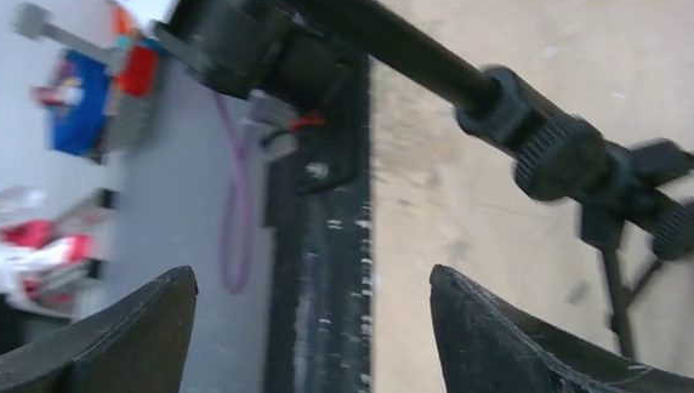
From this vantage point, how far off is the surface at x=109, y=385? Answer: 3.4 inches.
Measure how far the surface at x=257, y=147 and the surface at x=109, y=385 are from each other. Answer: 17.7 inches.
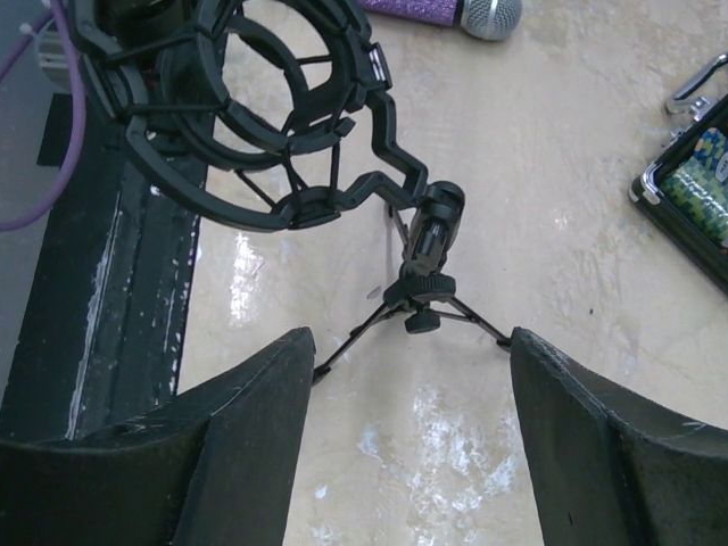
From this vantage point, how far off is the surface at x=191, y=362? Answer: 14.9 inches.
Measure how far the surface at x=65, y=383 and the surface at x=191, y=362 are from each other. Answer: 3.3 inches.
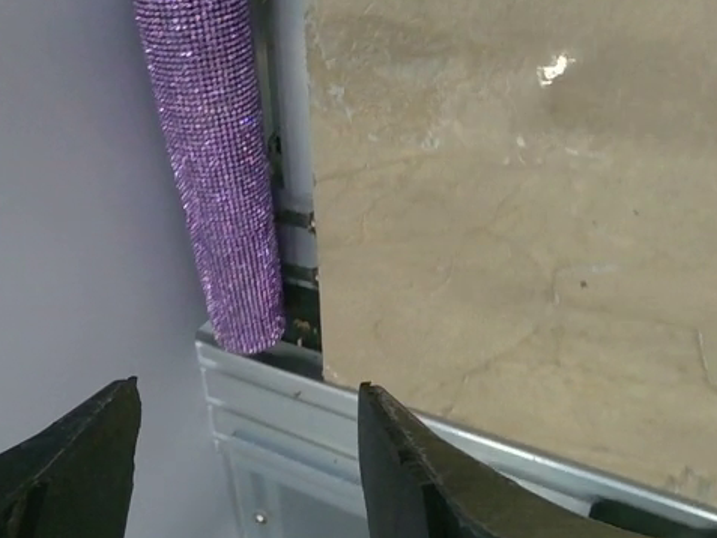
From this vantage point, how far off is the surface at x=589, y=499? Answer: 10.9 inches.
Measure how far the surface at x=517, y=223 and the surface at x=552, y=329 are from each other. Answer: 1.8 inches.
